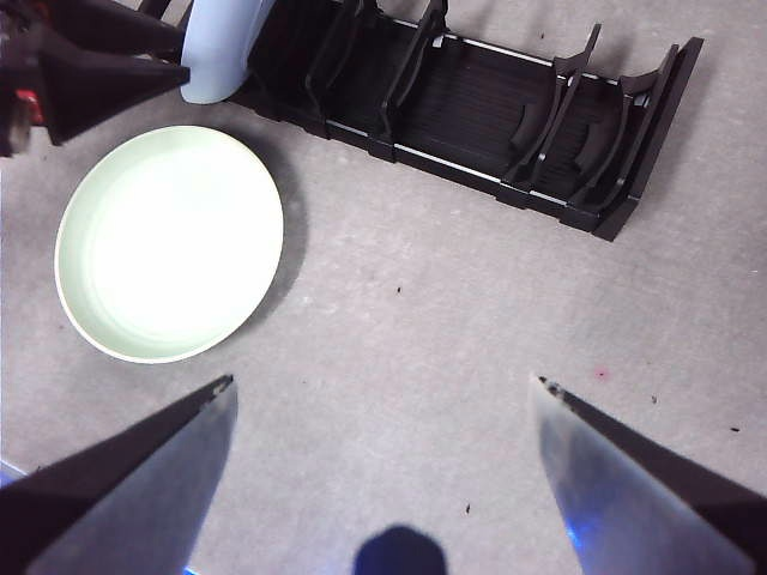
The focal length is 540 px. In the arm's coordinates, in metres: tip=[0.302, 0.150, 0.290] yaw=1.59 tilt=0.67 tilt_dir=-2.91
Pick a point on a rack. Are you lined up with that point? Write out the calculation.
Rack: at (479, 108)
Going straight down, the gripper lands at: (452, 423)
Gap right in the image ≈ 0.029 m
Gap up in the image ≈ 0.244 m
Image right, in the arm's axes = (cos(yaw), sin(yaw)) = (cos(1.59), sin(1.59)) = (-0.019, 1.000)
Image up, in the arm's axes = (-sin(yaw), cos(yaw)) = (-1.000, -0.019)
Move = gap right · image right + gap up · image up = 0.029 · (-0.019, 1.000) + 0.244 · (-1.000, -0.019) = (-0.245, 0.024) m
Target = tip + move = (0.302, 0.150) + (-0.245, 0.024) = (0.057, 0.174) m
Length of the move = √((-0.245)² + 0.024²) = 0.246 m
Lined up (within 0.02 m)? 0.246 ≥ 0.02, so no
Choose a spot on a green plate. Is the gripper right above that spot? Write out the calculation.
Green plate: at (169, 240)
Going straight down, the gripper lands at: (452, 423)
Gap right in the image ≈ -0.238 m
Gap up in the image ≈ 0.152 m
Image right, in the arm's axes = (cos(yaw), sin(yaw)) = (cos(1.59), sin(1.59)) = (-0.019, 1.000)
Image up, in the arm's axes = (-sin(yaw), cos(yaw)) = (-1.000, -0.019)
Move = gap right · image right + gap up · image up = -0.238 · (-0.019, 1.000) + 0.152 · (-1.000, -0.019) = (-0.147, -0.241) m
Target = tip + move = (0.302, 0.150) + (-0.147, -0.241) = (0.155, -0.091) m
Length of the move = √((-0.147)² + (-0.241)²) = 0.282 m
Lined up (within 0.02 m)? 0.282 ≥ 0.02, so no
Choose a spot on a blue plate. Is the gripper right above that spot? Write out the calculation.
Blue plate: at (223, 49)
Going straight down, the gripper lands at: (452, 423)
Gap right in the image ≈ -0.130 m
Gap up in the image ≈ 0.223 m
Image right, in the arm's axes = (cos(yaw), sin(yaw)) = (cos(1.59), sin(1.59)) = (-0.019, 1.000)
Image up, in the arm's axes = (-sin(yaw), cos(yaw)) = (-1.000, -0.019)
Move = gap right · image right + gap up · image up = -0.130 · (-0.019, 1.000) + 0.223 · (-1.000, -0.019) = (-0.221, -0.134) m
Target = tip + move = (0.302, 0.150) + (-0.221, -0.134) = (0.081, 0.016) m
Length of the move = √((-0.221)² + (-0.134)²) = 0.258 m
Lined up (within 0.02 m)? 0.258 ≥ 0.02, so no
